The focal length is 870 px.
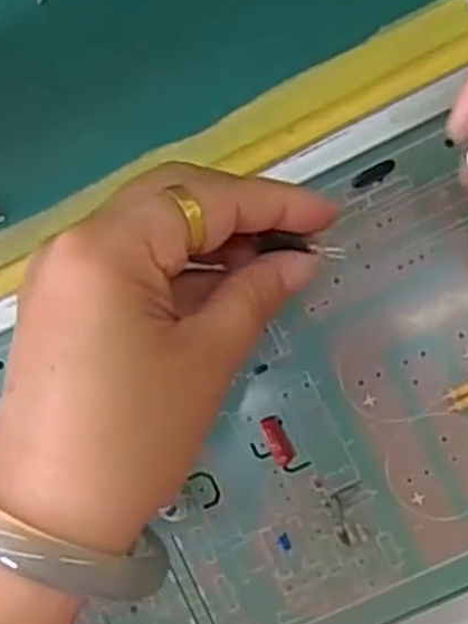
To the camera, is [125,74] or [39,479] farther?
[125,74]

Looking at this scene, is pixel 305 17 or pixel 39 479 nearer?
pixel 39 479

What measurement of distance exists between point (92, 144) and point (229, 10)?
6.5 centimetres

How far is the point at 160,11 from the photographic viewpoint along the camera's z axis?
11.86 inches

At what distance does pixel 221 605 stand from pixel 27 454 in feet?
0.38

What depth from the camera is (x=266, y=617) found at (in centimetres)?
29.5

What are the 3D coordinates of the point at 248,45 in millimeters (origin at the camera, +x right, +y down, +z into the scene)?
(5, -91, 301)

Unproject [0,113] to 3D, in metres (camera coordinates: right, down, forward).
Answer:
(-0.081, -0.069, 0.301)

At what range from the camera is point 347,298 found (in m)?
0.30

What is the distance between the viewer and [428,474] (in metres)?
0.29

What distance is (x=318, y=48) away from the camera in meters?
0.30

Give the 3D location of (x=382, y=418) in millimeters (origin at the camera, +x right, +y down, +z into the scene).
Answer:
(51, 36, 297)

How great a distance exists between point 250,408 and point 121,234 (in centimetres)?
10.5

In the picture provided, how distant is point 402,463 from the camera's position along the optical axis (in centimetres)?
29.5

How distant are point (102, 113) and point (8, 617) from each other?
0.17 m

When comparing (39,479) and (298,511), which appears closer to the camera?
(39,479)

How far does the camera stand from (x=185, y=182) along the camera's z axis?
0.23m

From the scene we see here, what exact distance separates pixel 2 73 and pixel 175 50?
6.1 cm

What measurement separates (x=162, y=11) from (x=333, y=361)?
0.437ft

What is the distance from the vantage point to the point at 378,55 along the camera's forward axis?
0.29m

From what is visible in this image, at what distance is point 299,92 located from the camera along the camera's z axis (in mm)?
295
